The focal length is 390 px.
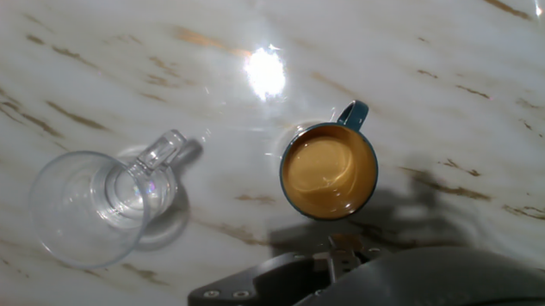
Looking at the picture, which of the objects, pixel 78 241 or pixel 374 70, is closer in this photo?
pixel 78 241

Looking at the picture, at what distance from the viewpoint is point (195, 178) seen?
42.9 centimetres

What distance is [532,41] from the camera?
0.41 meters

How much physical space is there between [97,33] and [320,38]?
0.778 ft

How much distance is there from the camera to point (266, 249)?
1.424 ft

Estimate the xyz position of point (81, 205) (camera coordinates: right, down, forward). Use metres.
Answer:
(-0.207, 0.057, 0.426)

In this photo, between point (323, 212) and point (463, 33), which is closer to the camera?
point (323, 212)

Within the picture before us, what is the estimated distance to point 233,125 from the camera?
0.42 m

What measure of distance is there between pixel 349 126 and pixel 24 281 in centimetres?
39.8

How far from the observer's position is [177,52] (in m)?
0.42

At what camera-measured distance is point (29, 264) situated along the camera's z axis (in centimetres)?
43.9

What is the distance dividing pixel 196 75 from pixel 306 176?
0.528ft

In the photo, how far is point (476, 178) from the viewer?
42.4 cm

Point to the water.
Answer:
(127,192)

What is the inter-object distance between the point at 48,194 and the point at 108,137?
109 mm

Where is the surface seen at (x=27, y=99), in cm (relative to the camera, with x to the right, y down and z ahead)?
(-26.3, -5.8, 42.5)

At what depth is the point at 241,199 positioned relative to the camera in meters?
0.43
